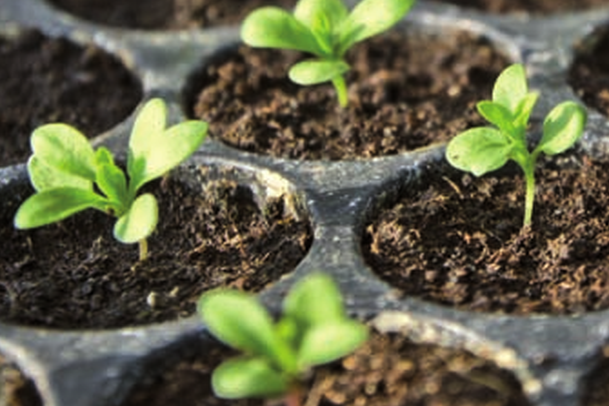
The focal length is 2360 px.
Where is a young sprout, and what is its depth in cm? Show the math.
Pixel: (104, 177)
Edges: (15, 213), (204, 137)
Apparent size = √((204 - 15)² + (213 - 137)²) = 204 px
Actual size ≈ 2.2 cm
Depth = focal length · actual size / apparent size = 2360 · 2.2 / 204 = 25.5 cm
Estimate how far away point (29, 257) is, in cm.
26.5
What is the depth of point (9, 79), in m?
0.301
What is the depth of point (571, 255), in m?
0.256
